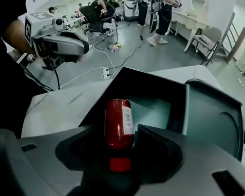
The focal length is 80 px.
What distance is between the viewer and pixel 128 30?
77.98 inches

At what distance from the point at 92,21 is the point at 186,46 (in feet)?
7.19

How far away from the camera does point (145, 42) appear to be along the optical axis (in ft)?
5.23

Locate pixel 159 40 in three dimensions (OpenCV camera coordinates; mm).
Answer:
(951, -1402, 1518)

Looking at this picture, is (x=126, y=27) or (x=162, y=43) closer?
(x=162, y=43)

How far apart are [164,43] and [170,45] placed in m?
0.16

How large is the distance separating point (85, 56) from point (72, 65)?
0.36 m

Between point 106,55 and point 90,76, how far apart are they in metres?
0.58

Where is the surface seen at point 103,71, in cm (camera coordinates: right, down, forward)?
(-30.2, -43.0, 119.9)

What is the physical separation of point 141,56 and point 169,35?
1599mm

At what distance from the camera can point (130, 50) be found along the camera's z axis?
1468mm

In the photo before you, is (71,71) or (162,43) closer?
(71,71)

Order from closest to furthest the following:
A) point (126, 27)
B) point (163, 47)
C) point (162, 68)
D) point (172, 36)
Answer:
point (162, 68), point (163, 47), point (172, 36), point (126, 27)

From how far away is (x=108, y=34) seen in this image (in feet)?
6.10

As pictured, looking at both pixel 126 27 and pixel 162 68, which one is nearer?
pixel 162 68

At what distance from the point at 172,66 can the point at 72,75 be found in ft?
6.17

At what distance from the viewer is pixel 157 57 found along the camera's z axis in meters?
1.33

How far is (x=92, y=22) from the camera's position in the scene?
3.672ft

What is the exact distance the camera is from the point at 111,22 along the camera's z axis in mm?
1179

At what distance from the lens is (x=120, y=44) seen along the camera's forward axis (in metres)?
1.59

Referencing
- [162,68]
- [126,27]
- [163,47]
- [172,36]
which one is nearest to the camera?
[162,68]

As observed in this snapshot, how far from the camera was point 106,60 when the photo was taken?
135.3 cm

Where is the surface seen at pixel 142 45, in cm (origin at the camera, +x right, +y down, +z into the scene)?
(48.5, -118.3, 152.4)
